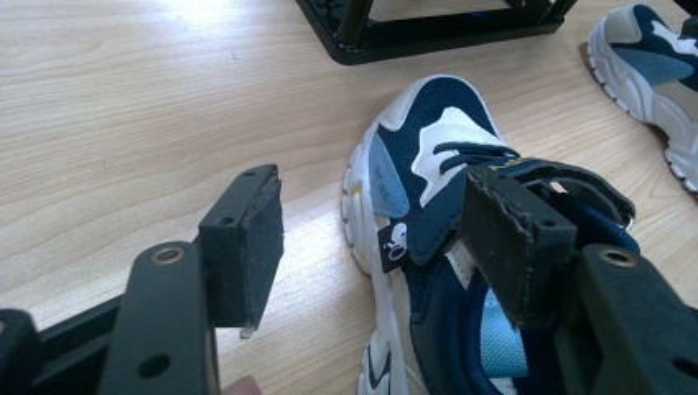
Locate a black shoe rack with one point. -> (428,32)
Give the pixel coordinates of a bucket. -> bucket not found
